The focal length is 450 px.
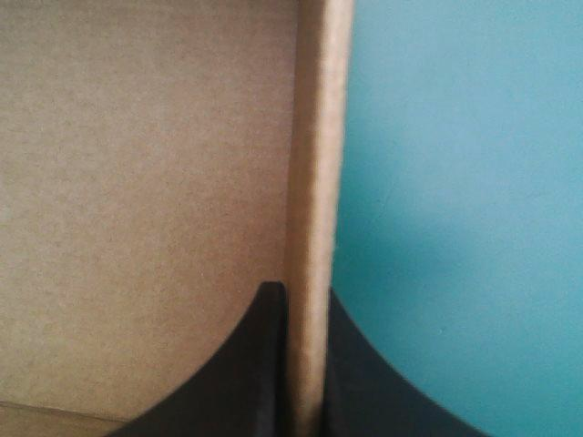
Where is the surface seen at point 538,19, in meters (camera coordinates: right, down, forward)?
(0.087, -0.062, 0.159)

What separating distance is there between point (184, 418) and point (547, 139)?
0.15 meters

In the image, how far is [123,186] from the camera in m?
0.17

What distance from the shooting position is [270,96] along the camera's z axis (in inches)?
6.06

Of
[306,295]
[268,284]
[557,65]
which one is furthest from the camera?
[557,65]

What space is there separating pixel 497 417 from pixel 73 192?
0.589 feet

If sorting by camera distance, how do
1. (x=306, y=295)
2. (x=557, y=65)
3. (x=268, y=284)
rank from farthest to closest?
(x=557, y=65)
(x=268, y=284)
(x=306, y=295)

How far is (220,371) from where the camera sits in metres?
0.08

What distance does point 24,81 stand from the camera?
0.525 ft

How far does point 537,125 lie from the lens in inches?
6.36

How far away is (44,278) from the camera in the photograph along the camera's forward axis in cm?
17.2

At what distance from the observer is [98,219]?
0.17 metres

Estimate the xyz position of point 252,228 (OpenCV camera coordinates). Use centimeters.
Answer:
(-1.4, 1.1, 16.3)

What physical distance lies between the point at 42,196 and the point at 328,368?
0.14 metres

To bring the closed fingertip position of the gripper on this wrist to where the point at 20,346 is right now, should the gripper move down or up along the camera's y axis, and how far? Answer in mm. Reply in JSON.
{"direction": "down", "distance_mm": 26}

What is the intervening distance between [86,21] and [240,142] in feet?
0.22

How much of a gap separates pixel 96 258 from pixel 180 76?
74 millimetres

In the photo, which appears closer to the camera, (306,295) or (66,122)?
(306,295)

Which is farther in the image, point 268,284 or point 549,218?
point 549,218

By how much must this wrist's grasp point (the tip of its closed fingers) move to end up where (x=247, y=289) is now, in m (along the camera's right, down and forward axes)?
(-0.017, 0.002, 0.044)

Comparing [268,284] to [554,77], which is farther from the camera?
[554,77]

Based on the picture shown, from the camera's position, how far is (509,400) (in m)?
0.17

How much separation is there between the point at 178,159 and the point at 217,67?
35mm

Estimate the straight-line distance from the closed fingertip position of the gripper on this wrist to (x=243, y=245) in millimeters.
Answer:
48

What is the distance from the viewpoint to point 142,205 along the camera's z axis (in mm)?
165

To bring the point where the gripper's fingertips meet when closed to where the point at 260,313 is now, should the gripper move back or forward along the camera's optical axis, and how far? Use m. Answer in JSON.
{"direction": "back", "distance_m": 0.023}

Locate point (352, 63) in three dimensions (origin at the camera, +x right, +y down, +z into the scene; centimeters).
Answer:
(2.3, -4.9, 16.6)
